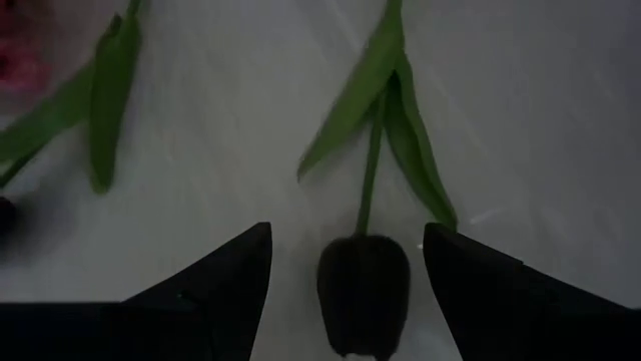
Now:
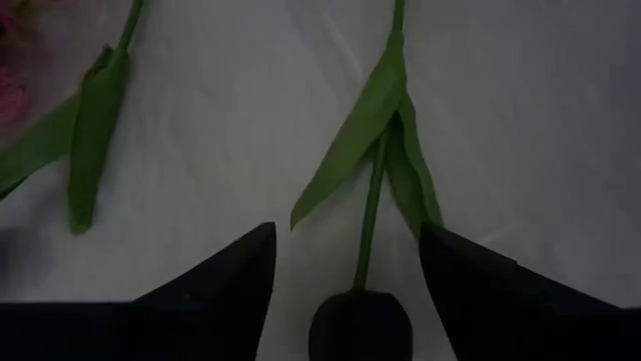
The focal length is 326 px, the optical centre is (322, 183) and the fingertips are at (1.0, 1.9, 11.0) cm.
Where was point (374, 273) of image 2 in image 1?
[375, 218]
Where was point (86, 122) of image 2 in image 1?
[102, 88]
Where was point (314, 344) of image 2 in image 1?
[321, 293]
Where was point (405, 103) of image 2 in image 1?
[402, 62]
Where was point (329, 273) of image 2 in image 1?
[332, 218]
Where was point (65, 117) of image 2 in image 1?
[83, 83]
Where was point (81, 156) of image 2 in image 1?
[100, 121]
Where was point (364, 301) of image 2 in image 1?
[365, 249]
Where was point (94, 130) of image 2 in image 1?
[110, 96]
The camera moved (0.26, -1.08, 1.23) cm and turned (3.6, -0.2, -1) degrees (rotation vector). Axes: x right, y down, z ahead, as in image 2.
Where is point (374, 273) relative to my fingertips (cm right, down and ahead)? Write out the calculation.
Match in image 1: (375, 218)
Lens distortion: small
With the camera's turn undone = (375, 218) rotated by (-3.6, 0.2, 1) degrees = (376, 240)
Parallax in y = 240 - 273 = -33 px
Pixels from centre = 240 - 183 = 57 px
Depth = (focal length * move down - pixels from centre * move ahead) / parallax = (326 * (-1.08) - 57 * 1.23) / (-33) = (-352.08 - 70.11) / (-33) = -422.19 / (-33) = 12.8 cm
Right of the camera = (x - centre x) * depth / focal length = (374 - 322) * 12.8 / 326 = 2.0 cm
Down from the camera = (y - centre y) * depth / focal length = (273 - 183) * 12.8 / 326 = 3.5 cm
From the fingertips = (right, down, depth) - fingertips = (2.0, 3.5, 12.8) - (1.0, 1.9, 11.0) = (1.0, 1.6, 1.8) cm
Is that point where the fingertips would close? no
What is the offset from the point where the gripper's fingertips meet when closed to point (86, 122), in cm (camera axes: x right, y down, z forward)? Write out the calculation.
Match in image 1: (102, 88)
Lens distortion: small
With the camera's turn undone = (102, 88) rotated by (-3.6, 0.2, 1) degrees = (109, 106)
Parallax in x = 109 - 86 = 23 px
Pixels from centre = 109 - 322 = -213 px
Depth = (focal length * move right - pixels from centre * move ahead) / parallax = (326 * 0.26 - (-213) * 1.23) / 23 = (84.76 - (-261.99)) / 23 = 346.75 / 23 = 15.1 cm
Right of the camera: about -11.1 cm
Down from the camera: about -2.9 cm
From the fingertips = (right, down, depth) - fingertips = (-11.1, -2.9, 15.1) - (1.0, 1.9, 11.0) = (-12.1, -4.8, 4.1) cm
Is that point where the fingertips would close? no
